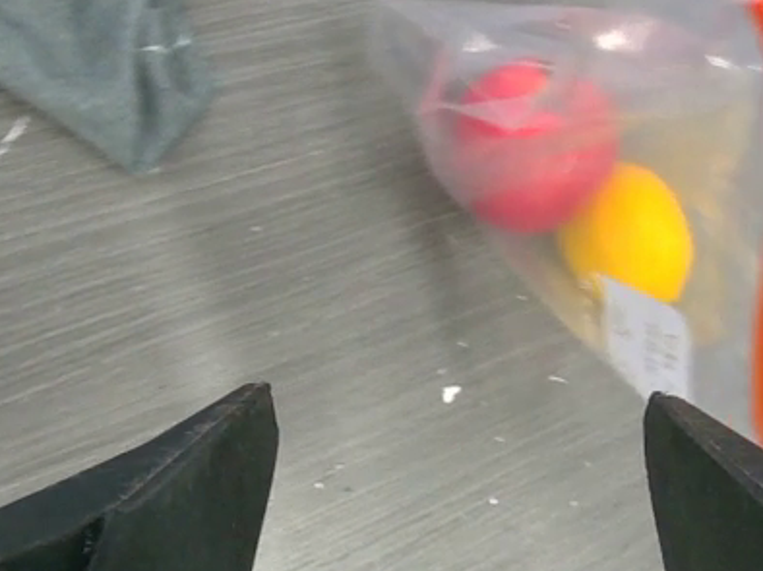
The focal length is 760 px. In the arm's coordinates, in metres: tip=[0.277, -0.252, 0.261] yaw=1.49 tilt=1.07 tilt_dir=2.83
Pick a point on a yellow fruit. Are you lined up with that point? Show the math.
Yellow fruit: at (630, 237)
Going straight down, the gripper lands at: (275, 414)
Gap right in the image: about 0.146 m
Gap up in the image: about 0.082 m
Image right, in the arm's axes = (cos(yaw), sin(yaw)) = (cos(1.49), sin(1.49)) = (0.081, 0.997)
Image up, in the arm's axes = (-sin(yaw), cos(yaw)) = (-0.997, 0.081)
Move = gap right * image right + gap up * image up = 0.146 * (0.081, 0.997) + 0.082 * (-0.997, 0.081) = (-0.070, 0.152) m
New position = tip + move = (0.277, -0.252) + (-0.070, 0.152) = (0.207, -0.100) m
Length of the move = sqrt((-0.070)^2 + 0.152^2) = 0.167 m
Lined up (within 0.02 m)? 0.167 >= 0.02, so no
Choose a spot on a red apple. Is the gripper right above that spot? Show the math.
Red apple: at (531, 157)
Going straight down, the gripper lands at: (275, 414)
Gap right in the image: about 0.096 m
Gap up in the image: about 0.115 m
Image right, in the arm's axes = (cos(yaw), sin(yaw)) = (cos(1.49), sin(1.49)) = (0.081, 0.997)
Image up, in the arm's axes = (-sin(yaw), cos(yaw)) = (-0.997, 0.081)
Move = gap right * image right + gap up * image up = 0.096 * (0.081, 0.997) + 0.115 * (-0.997, 0.081) = (-0.107, 0.105) m
New position = tip + move = (0.277, -0.252) + (-0.107, 0.105) = (0.170, -0.147) m
Length of the move = sqrt((-0.107)^2 + 0.105^2) = 0.150 m
Lined up (within 0.02 m)? 0.150 >= 0.02, so no
